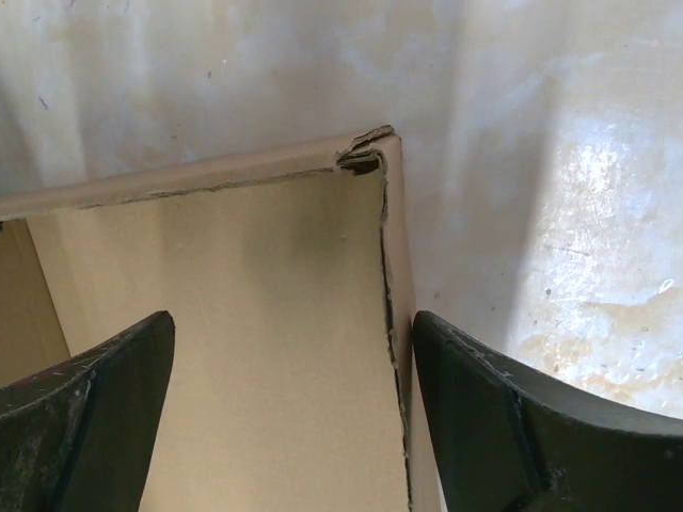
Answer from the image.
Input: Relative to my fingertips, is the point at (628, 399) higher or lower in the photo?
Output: lower
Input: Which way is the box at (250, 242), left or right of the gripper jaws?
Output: left
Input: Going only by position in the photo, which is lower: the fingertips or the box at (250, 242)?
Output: the fingertips
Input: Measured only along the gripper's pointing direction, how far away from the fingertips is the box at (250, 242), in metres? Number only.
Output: 0.042
